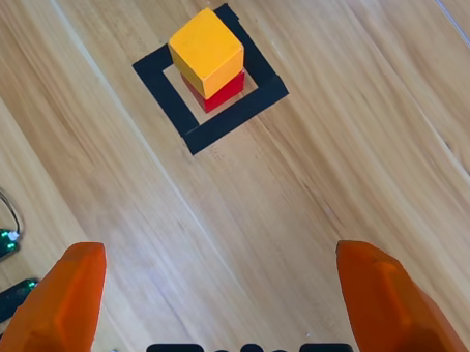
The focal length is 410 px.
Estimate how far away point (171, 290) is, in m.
0.36
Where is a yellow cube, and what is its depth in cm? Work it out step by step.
Position in the image: (207, 53)
Endpoints: (184, 26), (229, 80)
Span in the image = √((229 - 184)² + (80 - 26)²) = 70 px
Actual span ≈ 5.0 cm
Depth = focal length · actual span / span in the image = 410 · 5.0 / 70 = 29.3 cm
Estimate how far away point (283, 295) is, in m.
0.35
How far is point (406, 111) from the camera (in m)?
0.35
